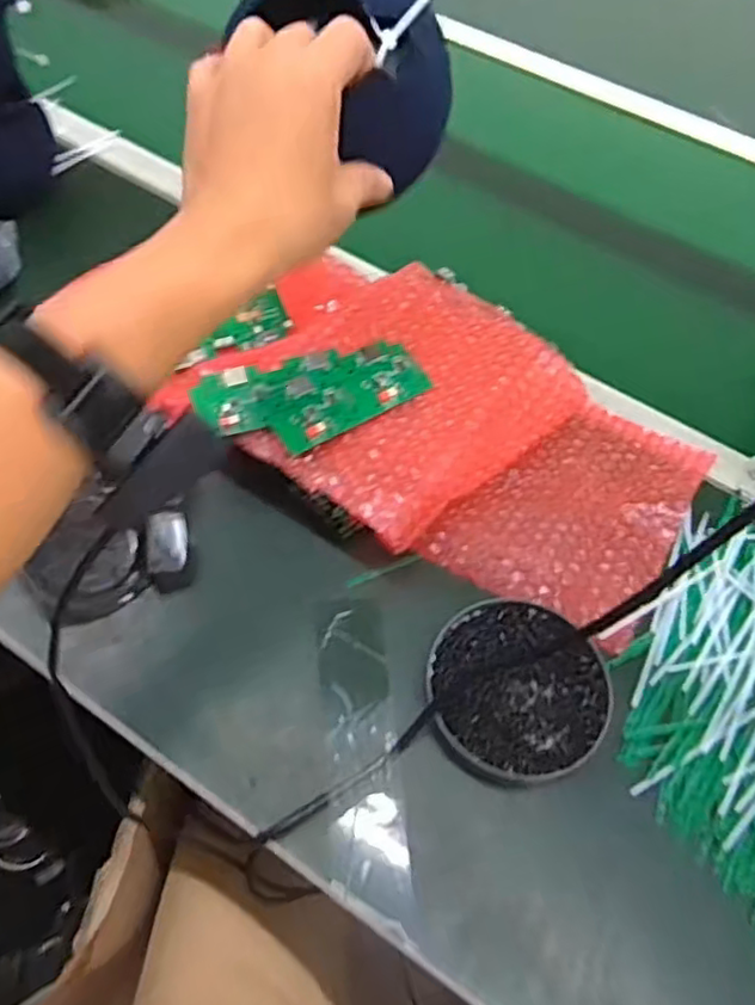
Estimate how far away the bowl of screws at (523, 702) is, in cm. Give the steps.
Edge pixels: (518, 601), (518, 787)
Real size: about 11.8 cm
Apparent size = 787 - 601 = 186 px
Focal length: about 760 px
Depth = focal length * real size / apparent size = 760 * 11.8 / 186 = 48.2 cm
